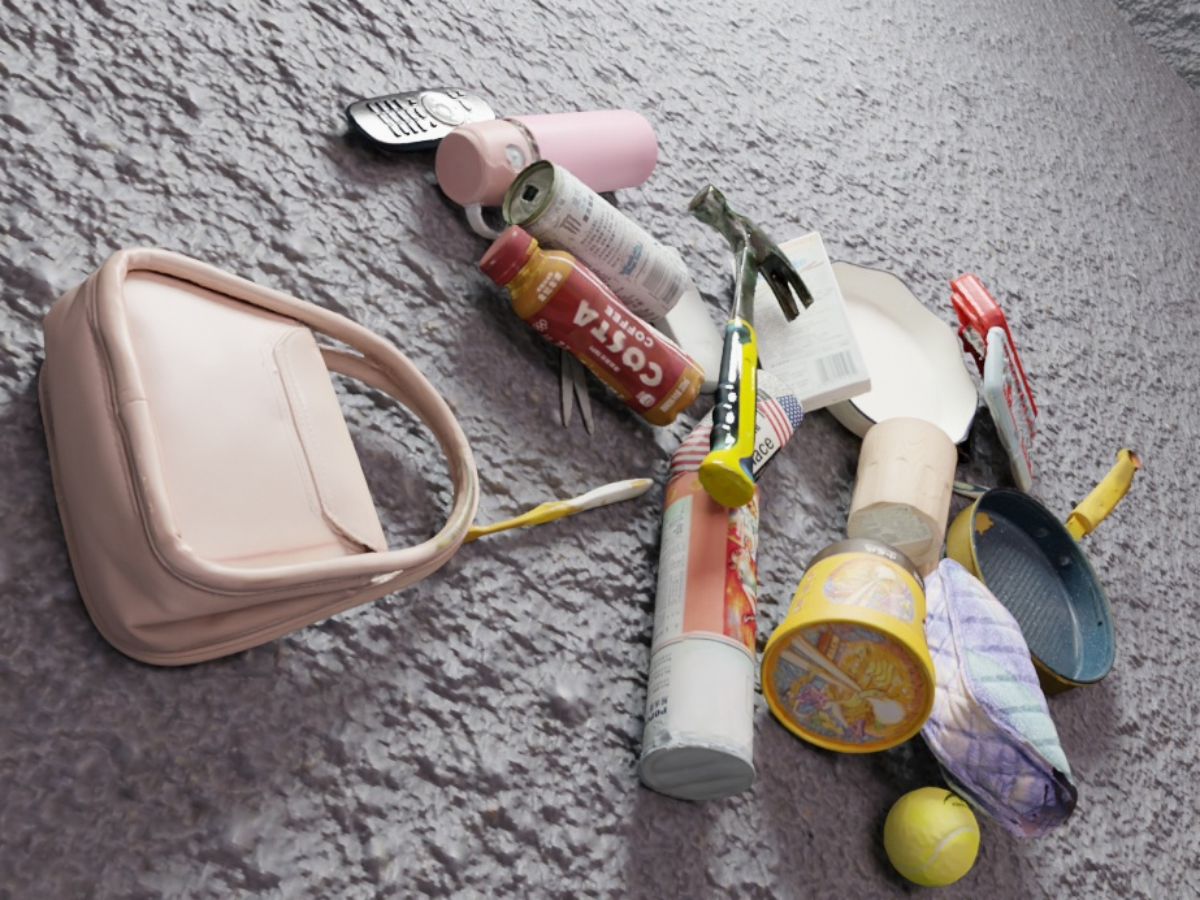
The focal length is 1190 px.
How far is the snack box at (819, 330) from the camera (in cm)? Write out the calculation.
Opposite edges: (781, 242), (834, 403)
Actual size across the view ~ 14.6 cm
Size in the image = sqrt((834 - 781)**2 + (403 - 242)**2) = 169 px
Distance from the camera = focal length * actual size / size in the image = 1190 * 14.6 / 169 = 102.8 cm
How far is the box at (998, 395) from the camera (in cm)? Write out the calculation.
Opposite edges: (957, 277), (1032, 487)
Actual size across the view ~ 22.1 cm
Size in the image = sqrt((1032 - 957)**2 + (487 - 277)**2) = 223 px
Distance from the camera = focal length * actual size / size in the image = 1190 * 22.1 / 223 = 117.9 cm
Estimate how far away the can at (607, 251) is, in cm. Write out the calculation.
Opposite edges: (513, 180), (680, 299)
Actual size across the view ~ 15.2 cm
Size in the image = sqrt((680 - 513)**2 + (299 - 180)**2) = 205 px
Distance from the camera = focal length * actual size / size in the image = 1190 * 15.2 / 205 = 88.2 cm
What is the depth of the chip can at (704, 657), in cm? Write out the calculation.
Opposite edges: (690, 471), (686, 799)
Actual size across the view ~ 21.4 cm
Size in the image = sqrt((690 - 686)**2 + (799 - 471)**2) = 328 px
Distance from the camera = focal length * actual size / size in the image = 1190 * 21.4 / 328 = 77.6 cm
